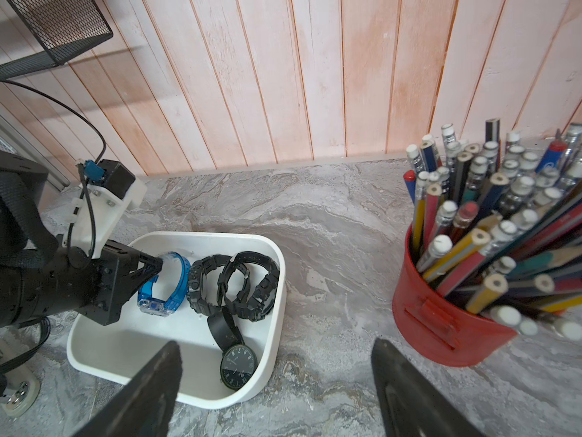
If I'm looking through this camera, how far away is the blue translucent watch at (176, 291)?
Answer: Somewhere near 30.9 centimetres.
Depth-wise, how much farther is pixel (341, 205) than the red pencil tin at (435, 321)?
Answer: It's 20.4 centimetres deeper.
Next, the distance between the marble table at (322, 227) and the red pencil tin at (435, 321).
Answer: roughly 20.4 centimetres
What is the depth value of the marble table at (322, 227)?
Answer: Looks like 37.4 centimetres.
pixel (346, 295) or pixel (461, 366) nearer to camera
Answer: Pixel (461, 366) is closest.
How far is pixel (261, 143) from where the picture was taken?
Answer: Estimated at 48.6 centimetres.
